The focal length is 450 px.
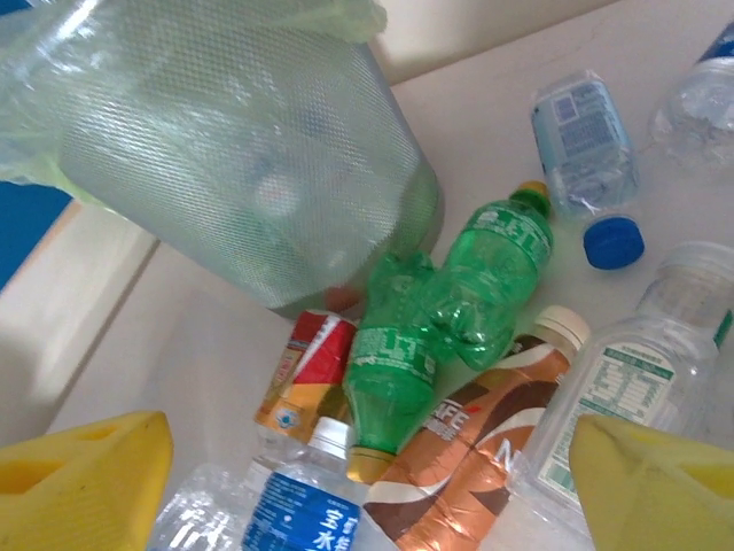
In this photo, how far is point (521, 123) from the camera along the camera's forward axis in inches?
16.84

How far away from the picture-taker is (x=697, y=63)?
287 millimetres

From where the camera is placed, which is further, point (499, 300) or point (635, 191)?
point (635, 191)

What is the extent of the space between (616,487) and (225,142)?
0.25 metres

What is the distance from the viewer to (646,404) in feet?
0.62

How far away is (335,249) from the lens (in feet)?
1.10

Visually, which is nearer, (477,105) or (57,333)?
(477,105)

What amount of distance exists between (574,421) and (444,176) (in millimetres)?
295

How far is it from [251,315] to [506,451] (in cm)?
33.1

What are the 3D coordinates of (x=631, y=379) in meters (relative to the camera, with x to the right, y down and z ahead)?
(0.119, 0.046, 0.199)

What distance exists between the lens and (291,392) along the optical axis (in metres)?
0.31

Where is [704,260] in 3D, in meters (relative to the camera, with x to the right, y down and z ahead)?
(0.174, -0.008, 0.228)

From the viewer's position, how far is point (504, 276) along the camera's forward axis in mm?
270

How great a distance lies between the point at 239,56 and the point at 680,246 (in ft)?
0.84

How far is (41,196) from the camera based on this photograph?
25.77 inches

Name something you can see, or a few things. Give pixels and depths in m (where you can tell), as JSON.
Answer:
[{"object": "green bottles", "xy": [390, 362], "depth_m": 0.281}, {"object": "brown-and-orange bottle", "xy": [458, 454], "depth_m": 0.224}, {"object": "blue-labelled bottle", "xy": [301, 511], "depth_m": 0.251}, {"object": "clear bottle", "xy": [626, 379]}]

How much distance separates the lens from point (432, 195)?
1.302 ft

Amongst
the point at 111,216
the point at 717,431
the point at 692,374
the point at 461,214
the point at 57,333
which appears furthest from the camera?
the point at 111,216
